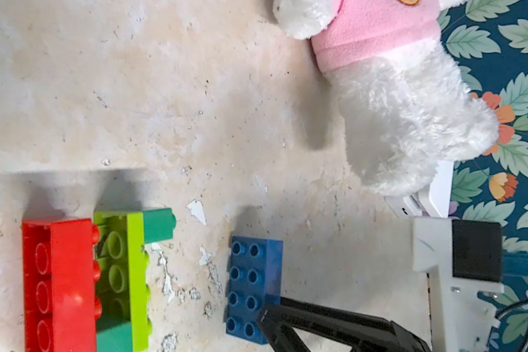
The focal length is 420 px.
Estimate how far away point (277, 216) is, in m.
0.345
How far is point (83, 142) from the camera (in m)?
0.221
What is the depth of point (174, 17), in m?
0.274
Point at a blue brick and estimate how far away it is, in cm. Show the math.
Pixel: (250, 286)
Edge pixels: (227, 288), (280, 292)
Apparent span = sqrt((280 - 227)**2 + (292 - 288)**2) = 53 px
True span ~ 3.8 cm
Depth = focal length * true span / apparent span = 420 * 3.8 / 53 = 30.1 cm
